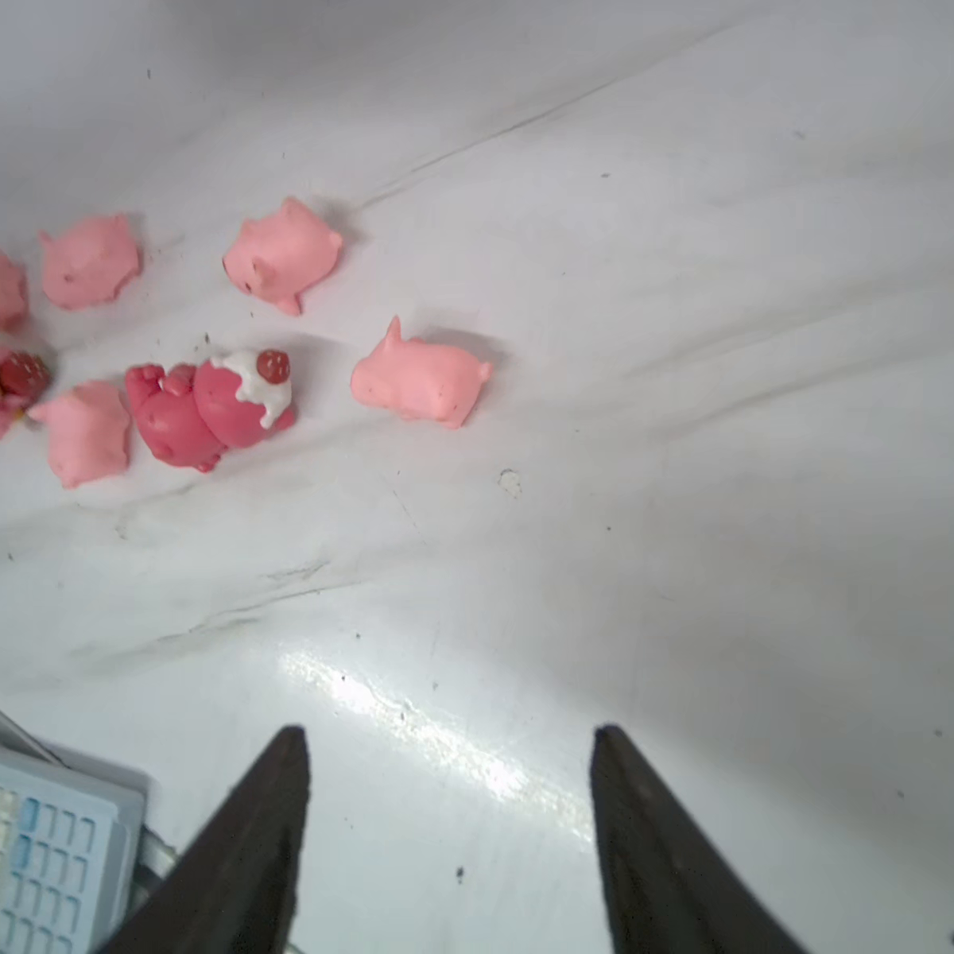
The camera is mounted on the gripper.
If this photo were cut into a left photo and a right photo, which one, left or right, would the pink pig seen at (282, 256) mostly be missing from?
right
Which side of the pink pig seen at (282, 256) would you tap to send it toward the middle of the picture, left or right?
left
